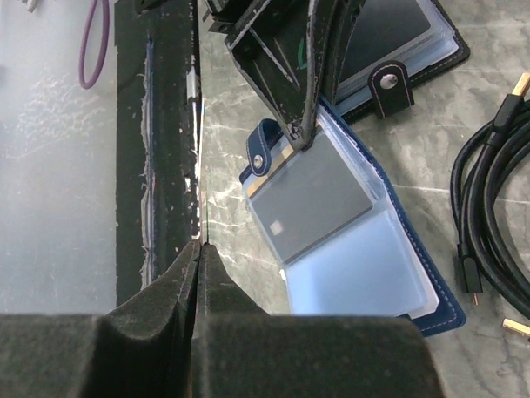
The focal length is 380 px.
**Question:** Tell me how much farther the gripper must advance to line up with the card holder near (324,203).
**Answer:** 73 mm from the fingertips.

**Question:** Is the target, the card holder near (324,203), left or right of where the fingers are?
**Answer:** The answer is right.

